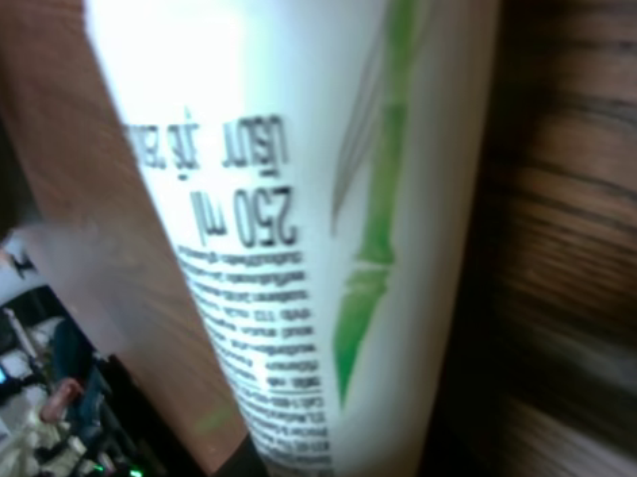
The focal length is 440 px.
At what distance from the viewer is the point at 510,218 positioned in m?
0.07

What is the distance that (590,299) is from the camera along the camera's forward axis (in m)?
0.07

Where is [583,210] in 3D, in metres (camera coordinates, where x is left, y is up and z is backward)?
(-0.040, 0.004, -0.063)

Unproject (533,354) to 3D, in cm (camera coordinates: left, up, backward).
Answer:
(-4.1, -2.2, -8.0)

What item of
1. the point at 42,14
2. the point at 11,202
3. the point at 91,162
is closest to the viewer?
the point at 42,14

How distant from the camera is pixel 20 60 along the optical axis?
11.01 inches

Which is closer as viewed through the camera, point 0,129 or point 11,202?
point 0,129

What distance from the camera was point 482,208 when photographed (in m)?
0.08

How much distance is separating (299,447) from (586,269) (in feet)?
0.17

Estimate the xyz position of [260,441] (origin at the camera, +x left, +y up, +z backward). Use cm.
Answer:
(0.9, -3.1, -6.9)

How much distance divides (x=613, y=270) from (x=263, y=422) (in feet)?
0.19

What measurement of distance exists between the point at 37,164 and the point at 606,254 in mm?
408

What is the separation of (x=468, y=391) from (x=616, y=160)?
0.200 feet

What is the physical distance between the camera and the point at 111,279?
12.95 inches

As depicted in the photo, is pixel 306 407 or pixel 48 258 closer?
pixel 306 407

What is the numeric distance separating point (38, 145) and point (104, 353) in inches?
10.38

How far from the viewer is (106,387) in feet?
1.47

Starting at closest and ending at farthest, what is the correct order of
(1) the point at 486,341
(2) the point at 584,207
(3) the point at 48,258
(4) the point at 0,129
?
1. (2) the point at 584,207
2. (1) the point at 486,341
3. (4) the point at 0,129
4. (3) the point at 48,258

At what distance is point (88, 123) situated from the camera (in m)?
0.23

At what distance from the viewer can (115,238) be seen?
0.28m

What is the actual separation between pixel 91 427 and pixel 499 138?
486 millimetres

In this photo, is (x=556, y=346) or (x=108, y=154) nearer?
(x=556, y=346)

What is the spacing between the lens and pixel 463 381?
97mm
